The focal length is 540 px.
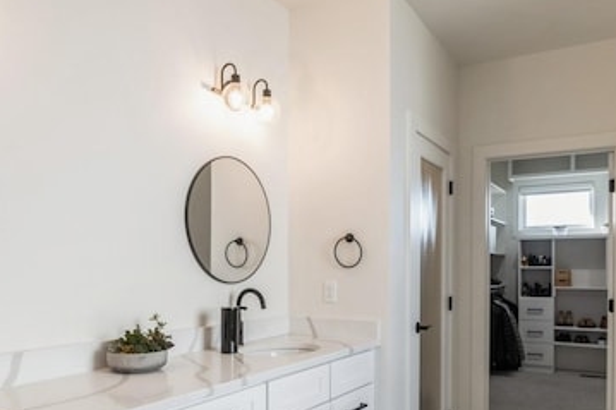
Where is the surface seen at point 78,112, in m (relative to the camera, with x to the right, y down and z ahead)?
(-0.81, -0.32, 2.02)

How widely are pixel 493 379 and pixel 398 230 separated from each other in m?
3.83

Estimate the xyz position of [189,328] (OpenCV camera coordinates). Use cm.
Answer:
(-51, 54, 234)

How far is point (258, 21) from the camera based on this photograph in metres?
3.00

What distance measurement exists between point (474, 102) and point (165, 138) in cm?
244

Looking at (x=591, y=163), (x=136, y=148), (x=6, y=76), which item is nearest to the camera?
(x=6, y=76)

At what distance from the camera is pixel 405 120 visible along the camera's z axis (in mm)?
3013

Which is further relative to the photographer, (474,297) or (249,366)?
(474,297)

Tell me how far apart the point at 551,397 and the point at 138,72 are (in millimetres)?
4727

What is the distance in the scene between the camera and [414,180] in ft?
10.0

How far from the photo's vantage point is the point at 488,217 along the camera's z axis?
3.81 m

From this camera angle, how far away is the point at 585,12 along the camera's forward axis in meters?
3.17

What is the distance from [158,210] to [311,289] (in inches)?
40.6

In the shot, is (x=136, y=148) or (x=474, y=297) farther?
(x=474, y=297)

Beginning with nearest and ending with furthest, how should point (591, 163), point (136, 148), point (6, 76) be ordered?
point (6, 76) < point (136, 148) < point (591, 163)

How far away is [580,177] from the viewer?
6534mm

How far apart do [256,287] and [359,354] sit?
657 millimetres

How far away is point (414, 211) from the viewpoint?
306cm

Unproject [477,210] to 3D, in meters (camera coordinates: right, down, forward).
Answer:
(1.22, 0.04, 3.79)

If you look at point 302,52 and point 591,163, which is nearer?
point 302,52

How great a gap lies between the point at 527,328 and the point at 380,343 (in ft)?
14.6

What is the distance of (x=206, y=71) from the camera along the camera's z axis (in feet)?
8.59

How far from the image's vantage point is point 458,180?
387 centimetres
